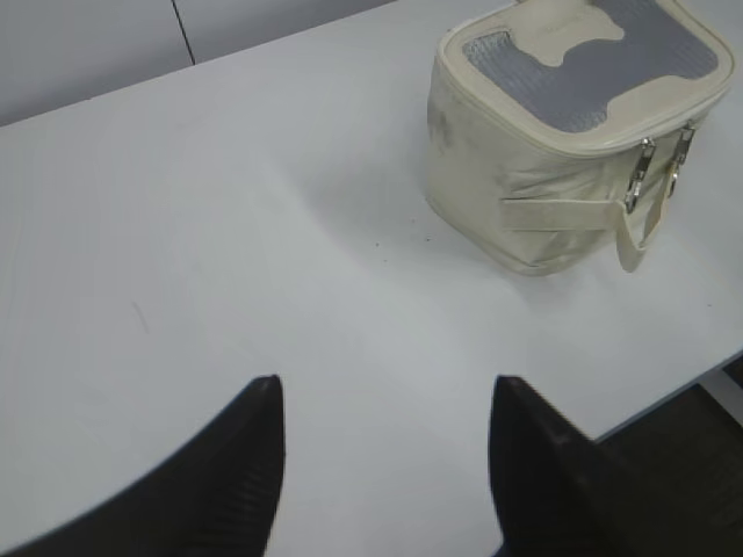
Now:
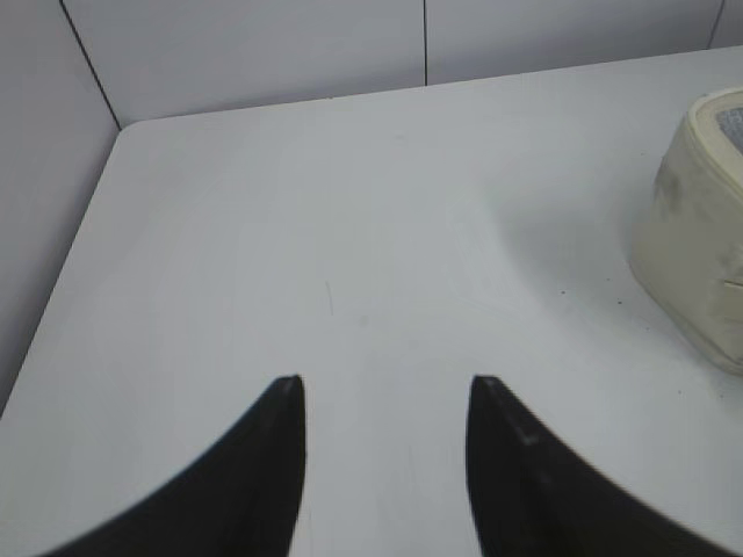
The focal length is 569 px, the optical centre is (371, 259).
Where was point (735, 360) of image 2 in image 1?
[530, 264]
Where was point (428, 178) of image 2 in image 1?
[220, 162]
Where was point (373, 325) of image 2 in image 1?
[199, 331]
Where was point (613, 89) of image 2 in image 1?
[377, 38]
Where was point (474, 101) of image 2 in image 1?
[247, 73]
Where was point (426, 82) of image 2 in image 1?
[194, 62]
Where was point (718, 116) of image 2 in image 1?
[463, 48]
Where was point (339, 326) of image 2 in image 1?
[162, 344]
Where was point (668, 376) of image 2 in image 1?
[481, 295]
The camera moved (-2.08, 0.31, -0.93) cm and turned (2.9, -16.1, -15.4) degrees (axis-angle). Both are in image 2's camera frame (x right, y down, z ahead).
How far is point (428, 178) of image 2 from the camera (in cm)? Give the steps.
In image 1: (220, 162)
Lens distortion: small
Corrected for the turn = (220, 162) rotated by (-2.9, 16.1, 15.4) degrees = (408, 179)
Shift in x = 408 − 428 = -20 px
Pixels from centre = 408 − 371 = 37 px
Depth = (focal length × move right − pixels from centre × move ahead) / shift = (569 × (-2.08) − 37 × (-0.93)) / (-20) = (-1183.52 − (-34.41)) / (-20) = -1149.11 / (-20) = 57.5 cm
